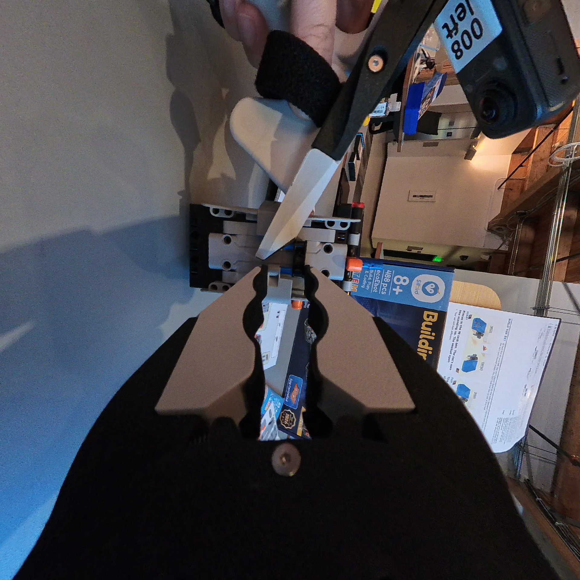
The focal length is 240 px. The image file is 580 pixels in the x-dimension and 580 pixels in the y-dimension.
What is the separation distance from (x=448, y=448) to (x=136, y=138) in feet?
0.61

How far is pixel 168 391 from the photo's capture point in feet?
0.22

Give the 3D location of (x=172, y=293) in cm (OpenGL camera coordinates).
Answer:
(-8.4, -0.2, -17.3)

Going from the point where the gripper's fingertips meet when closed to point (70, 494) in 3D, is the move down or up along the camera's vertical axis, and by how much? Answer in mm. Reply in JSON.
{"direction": "down", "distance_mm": 54}

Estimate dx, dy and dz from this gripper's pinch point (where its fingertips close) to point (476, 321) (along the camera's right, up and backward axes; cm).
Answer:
(35.4, -7.2, -30.7)

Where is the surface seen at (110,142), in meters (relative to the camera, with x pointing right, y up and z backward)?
(-0.089, 0.073, -0.121)

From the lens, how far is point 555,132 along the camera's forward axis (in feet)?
15.78

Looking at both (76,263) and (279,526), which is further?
(76,263)

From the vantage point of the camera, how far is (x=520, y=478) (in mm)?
3536

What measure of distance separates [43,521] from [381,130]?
3167 mm

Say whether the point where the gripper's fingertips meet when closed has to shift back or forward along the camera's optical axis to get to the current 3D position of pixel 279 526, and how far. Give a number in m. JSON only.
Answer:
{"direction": "back", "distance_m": 0.111}

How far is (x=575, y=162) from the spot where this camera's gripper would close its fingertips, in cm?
555.7

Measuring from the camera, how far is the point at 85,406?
0.13 metres

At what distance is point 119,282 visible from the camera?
0.451ft

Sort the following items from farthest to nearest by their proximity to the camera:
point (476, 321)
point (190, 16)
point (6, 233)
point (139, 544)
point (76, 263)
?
point (476, 321) > point (190, 16) > point (76, 263) > point (6, 233) > point (139, 544)

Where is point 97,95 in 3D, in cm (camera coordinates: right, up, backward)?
(-8.9, 9.0, -11.3)

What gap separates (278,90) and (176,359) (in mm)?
118

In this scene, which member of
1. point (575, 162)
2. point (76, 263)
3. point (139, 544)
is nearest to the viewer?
point (139, 544)

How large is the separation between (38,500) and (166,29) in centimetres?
25.6

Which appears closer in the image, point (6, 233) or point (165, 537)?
point (165, 537)

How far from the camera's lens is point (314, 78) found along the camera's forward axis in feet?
0.34

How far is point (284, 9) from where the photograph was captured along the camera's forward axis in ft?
0.39

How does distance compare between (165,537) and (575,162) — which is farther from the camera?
(575,162)

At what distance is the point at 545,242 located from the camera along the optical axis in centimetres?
473.7

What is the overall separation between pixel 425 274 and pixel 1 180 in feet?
1.38

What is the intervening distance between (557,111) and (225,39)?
0.687 feet

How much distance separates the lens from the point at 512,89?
124 mm
